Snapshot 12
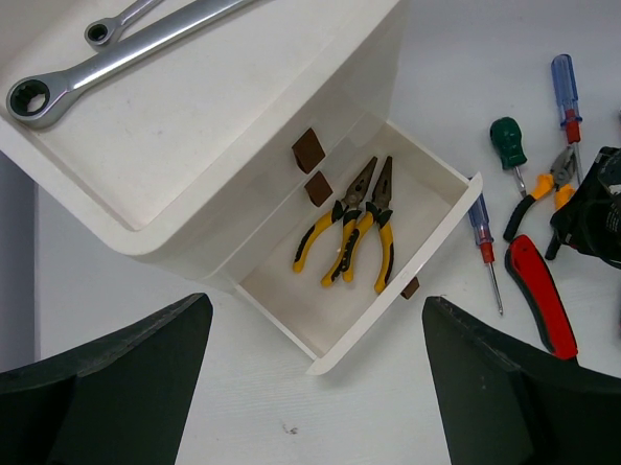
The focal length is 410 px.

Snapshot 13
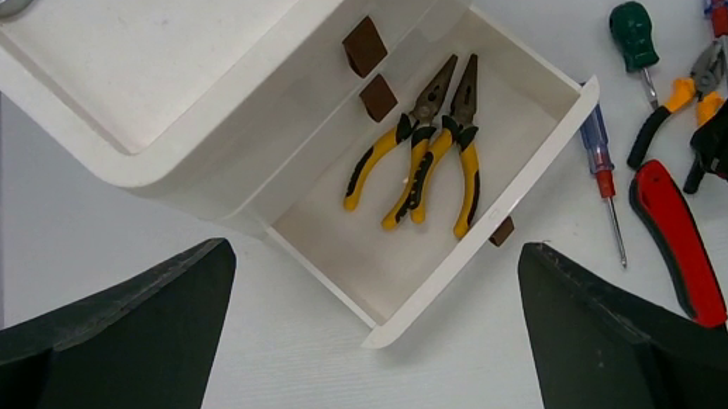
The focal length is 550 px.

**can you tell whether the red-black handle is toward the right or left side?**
Right

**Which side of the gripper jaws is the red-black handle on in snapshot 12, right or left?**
Right

